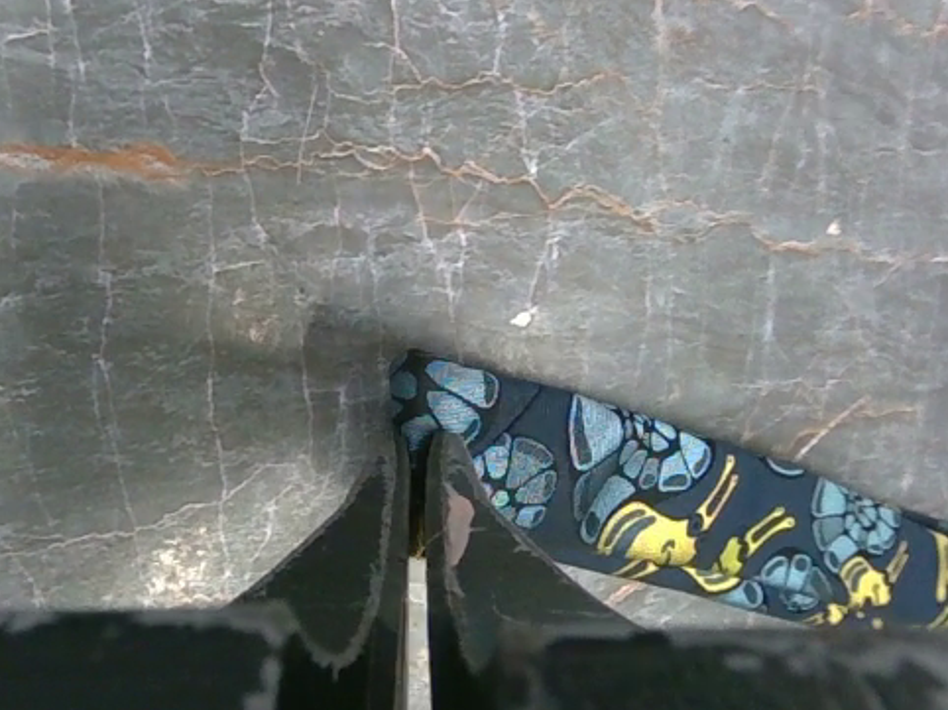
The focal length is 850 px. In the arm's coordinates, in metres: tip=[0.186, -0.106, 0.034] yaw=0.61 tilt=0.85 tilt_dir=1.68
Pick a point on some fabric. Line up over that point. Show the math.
Fabric: pixel (646, 502)
Going straight down, the gripper lands at: (353, 420)
Gap right in the image ≈ 0.073 m
Gap up in the image ≈ -0.028 m
Image right, in the arm's axes = (cos(yaw), sin(yaw)) = (cos(0.61), sin(0.61)) = (0.820, 0.573)
Image up, in the arm's axes = (-sin(yaw), cos(yaw)) = (-0.573, 0.820)
Move = gap right × image right + gap up × image up = 0.073 × (0.820, 0.573) + (-0.028) × (-0.573, 0.820) = (0.076, 0.019) m
Target = tip + move = (0.186, -0.106) + (0.076, 0.019) = (0.262, -0.087) m
Length of the move = √(0.076² + 0.019²) = 0.078 m
Lined up before the move (within 0.02 m)? 0.078 ≥ 0.02, so no
